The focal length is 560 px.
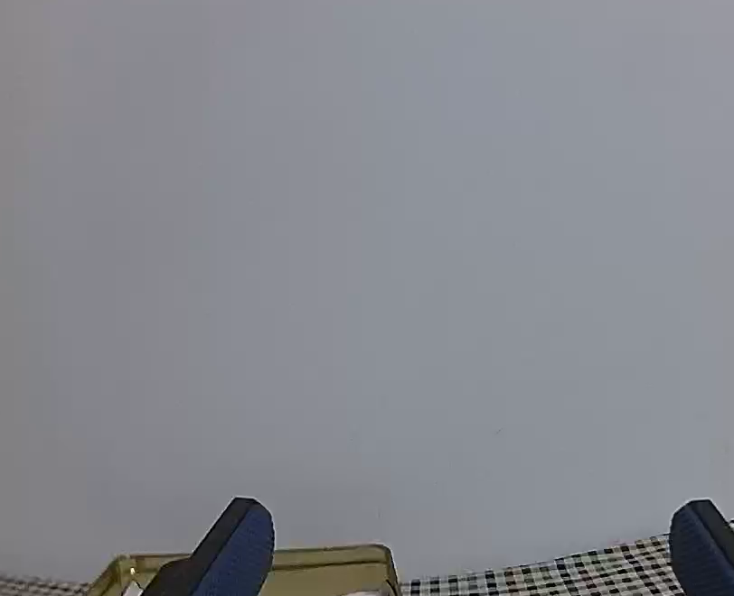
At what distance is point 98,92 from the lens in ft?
1.335

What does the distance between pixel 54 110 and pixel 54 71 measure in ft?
0.124

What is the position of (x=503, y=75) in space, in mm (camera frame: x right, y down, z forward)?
(100, -175, 398)

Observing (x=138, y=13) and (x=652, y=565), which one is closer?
(x=652, y=565)

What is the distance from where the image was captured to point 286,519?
0.401m

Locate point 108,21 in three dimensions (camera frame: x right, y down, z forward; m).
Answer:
(-0.234, -0.241, 0.404)

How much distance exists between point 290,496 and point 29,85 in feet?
1.391

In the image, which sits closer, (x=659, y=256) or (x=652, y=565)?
(x=652, y=565)

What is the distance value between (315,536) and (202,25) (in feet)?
1.360

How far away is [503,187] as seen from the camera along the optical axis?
0.401 m

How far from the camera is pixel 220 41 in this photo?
0.402 m

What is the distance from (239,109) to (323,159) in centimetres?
7.9

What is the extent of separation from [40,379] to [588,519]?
47.1cm

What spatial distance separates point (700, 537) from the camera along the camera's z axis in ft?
0.255

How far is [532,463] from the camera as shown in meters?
0.399

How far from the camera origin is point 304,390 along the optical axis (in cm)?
40.5

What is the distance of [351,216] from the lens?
0.405 metres

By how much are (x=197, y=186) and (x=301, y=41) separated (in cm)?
13.6

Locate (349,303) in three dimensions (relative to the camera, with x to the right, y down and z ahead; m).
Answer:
(-0.013, 0.004, 0.406)

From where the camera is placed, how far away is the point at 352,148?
1.323 feet
